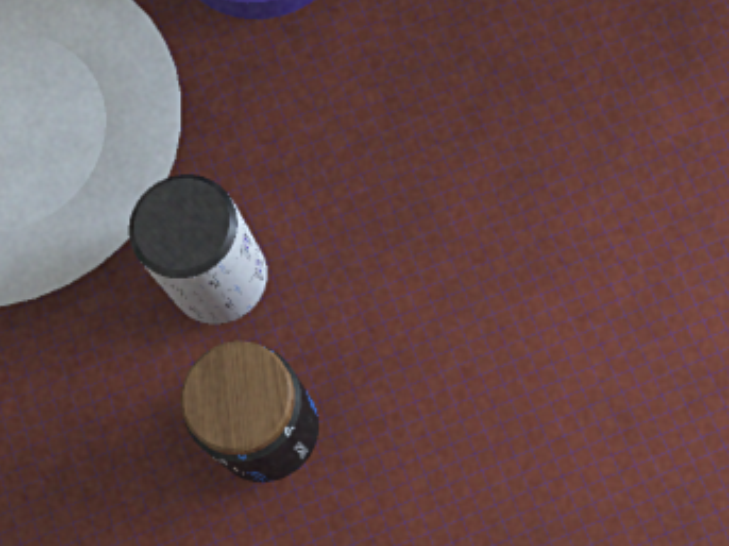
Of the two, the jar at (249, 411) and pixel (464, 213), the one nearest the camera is the jar at (249, 411).
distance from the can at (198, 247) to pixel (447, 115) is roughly 23.1 cm
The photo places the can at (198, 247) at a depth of 87.5 cm.
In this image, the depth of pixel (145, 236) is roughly 88.0 cm.
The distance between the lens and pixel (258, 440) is 84.7 cm.
